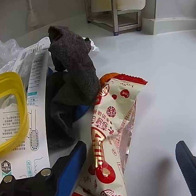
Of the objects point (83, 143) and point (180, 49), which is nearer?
point (83, 143)

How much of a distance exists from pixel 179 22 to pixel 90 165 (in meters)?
0.417

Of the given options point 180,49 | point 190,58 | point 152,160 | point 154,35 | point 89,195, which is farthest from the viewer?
point 154,35

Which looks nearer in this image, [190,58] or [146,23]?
[190,58]

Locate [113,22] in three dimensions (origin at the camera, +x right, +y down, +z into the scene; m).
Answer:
(0.029, -0.185, 0.316)

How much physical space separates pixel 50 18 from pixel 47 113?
43.7cm

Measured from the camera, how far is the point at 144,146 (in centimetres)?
12.3

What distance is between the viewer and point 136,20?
0.334 m

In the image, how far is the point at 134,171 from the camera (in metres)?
0.108

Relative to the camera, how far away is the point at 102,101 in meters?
0.114

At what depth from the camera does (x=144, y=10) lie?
12.39 inches

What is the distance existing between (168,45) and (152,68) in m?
0.110

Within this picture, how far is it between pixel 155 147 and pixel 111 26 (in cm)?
32.2

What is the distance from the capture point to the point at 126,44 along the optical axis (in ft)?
0.947

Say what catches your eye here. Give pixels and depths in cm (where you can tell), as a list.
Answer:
- long white toothbrush package (35, 118): 11.6 cm
- dark grey cloth (70, 81)
- red-and-white snack wrapper (111, 137): 10.6 cm
- steel rack (113, 4): 28.2 cm

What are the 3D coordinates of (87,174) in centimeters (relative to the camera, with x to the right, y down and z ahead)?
(-1.0, 5.8, 9.8)

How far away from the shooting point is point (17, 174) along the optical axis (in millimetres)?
90

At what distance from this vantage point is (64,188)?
72mm
